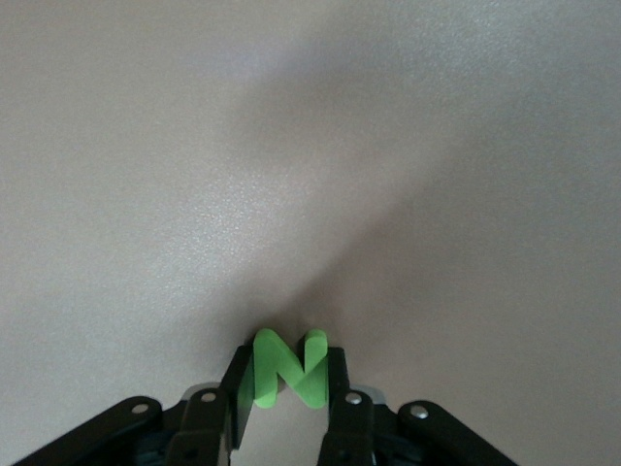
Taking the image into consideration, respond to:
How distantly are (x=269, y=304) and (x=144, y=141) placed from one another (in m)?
0.081

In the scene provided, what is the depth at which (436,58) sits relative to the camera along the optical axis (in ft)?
0.445

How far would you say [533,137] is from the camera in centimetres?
13.9

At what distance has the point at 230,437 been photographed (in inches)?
4.66

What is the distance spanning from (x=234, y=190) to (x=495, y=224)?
0.102m

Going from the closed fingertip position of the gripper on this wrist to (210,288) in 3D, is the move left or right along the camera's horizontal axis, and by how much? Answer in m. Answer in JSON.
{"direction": "left", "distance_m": 0.032}

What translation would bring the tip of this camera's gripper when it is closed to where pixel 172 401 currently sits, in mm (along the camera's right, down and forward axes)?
(-52, 10, 0)

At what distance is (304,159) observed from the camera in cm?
14.4

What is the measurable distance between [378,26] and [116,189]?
118 millimetres

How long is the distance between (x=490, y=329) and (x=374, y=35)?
123mm

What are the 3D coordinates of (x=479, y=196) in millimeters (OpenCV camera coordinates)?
(64, -16, 143)

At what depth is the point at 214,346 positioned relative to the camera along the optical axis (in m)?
0.159

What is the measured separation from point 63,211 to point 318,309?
11.1 cm

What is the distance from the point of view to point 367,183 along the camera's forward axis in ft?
0.474

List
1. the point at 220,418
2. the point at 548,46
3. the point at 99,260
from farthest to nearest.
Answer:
the point at 99,260, the point at 548,46, the point at 220,418

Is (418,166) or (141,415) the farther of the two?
(418,166)

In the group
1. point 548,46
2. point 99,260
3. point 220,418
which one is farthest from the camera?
point 99,260

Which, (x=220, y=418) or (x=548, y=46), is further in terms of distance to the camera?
(x=548, y=46)

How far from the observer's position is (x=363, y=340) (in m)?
0.156

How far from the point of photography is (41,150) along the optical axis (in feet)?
0.484

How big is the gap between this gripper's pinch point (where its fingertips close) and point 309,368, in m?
0.021

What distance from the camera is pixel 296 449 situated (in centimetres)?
16.6

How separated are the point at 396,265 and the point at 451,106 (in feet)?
0.208

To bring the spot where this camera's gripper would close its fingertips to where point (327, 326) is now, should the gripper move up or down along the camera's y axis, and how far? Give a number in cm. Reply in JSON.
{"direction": "up", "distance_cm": 2.5}

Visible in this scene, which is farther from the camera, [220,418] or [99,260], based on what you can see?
[99,260]

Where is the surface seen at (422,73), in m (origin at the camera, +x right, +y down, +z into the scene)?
(0.040, -0.060, 0.137)

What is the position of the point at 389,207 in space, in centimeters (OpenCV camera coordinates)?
(2.9, -1.2, 14.6)
